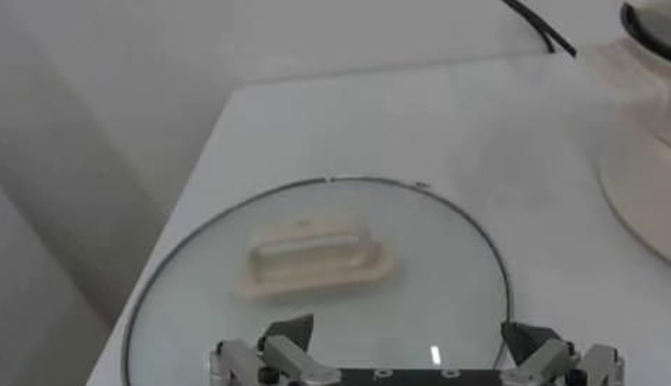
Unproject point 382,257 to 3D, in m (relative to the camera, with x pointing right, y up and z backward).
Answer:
(0.035, -0.047, -0.338)

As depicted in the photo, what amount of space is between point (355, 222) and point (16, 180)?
692 mm

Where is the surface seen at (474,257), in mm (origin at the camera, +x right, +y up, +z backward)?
(113, -52, -366)

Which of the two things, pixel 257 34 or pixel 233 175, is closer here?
pixel 233 175

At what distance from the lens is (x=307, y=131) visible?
567mm

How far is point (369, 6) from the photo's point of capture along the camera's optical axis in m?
0.621

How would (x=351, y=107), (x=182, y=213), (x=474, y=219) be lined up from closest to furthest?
1. (x=474, y=219)
2. (x=182, y=213)
3. (x=351, y=107)

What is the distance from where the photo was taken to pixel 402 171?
47.9 cm

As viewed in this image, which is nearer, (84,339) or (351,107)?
(351,107)

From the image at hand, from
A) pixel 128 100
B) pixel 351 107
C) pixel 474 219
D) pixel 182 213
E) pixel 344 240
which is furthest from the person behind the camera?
pixel 128 100

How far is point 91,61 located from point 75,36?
35 millimetres

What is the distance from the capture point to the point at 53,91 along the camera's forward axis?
0.698m

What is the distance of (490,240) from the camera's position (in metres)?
0.376

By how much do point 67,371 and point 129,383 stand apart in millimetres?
472

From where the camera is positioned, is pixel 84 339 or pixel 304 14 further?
pixel 84 339

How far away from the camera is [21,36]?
0.653 meters

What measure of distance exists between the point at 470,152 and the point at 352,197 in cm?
14.2

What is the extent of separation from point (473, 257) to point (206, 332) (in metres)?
0.210

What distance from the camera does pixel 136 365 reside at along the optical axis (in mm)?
327

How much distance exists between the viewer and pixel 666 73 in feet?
0.919

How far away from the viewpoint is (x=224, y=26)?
2.104ft

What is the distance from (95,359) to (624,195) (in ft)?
2.548

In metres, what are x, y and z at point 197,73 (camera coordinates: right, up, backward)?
(-0.189, 0.166, -0.681)
